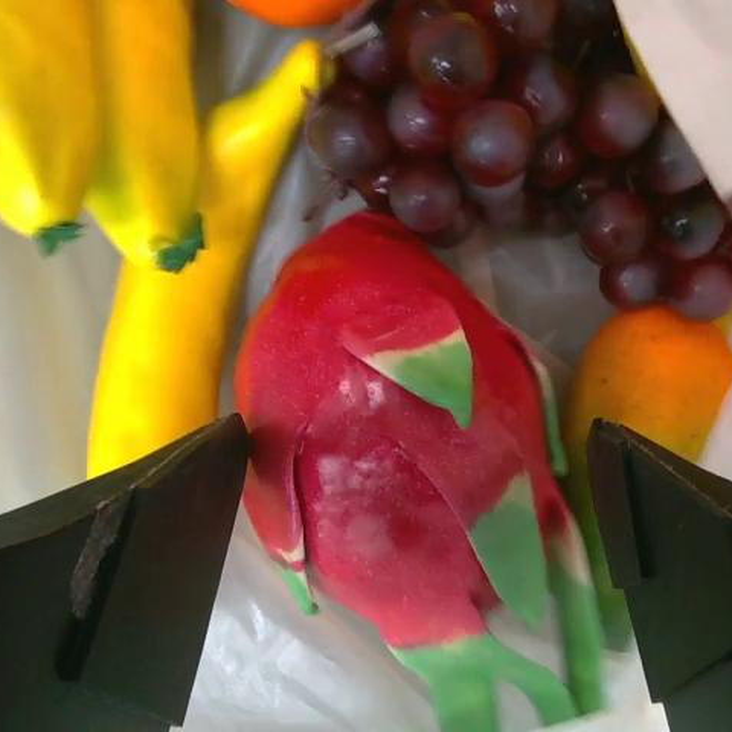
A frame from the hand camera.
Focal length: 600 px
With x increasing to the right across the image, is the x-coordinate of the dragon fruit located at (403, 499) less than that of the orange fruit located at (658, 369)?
Yes

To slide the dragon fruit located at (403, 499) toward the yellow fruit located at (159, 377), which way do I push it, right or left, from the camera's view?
Left

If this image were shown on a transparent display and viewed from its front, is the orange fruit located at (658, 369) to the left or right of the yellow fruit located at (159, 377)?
Right

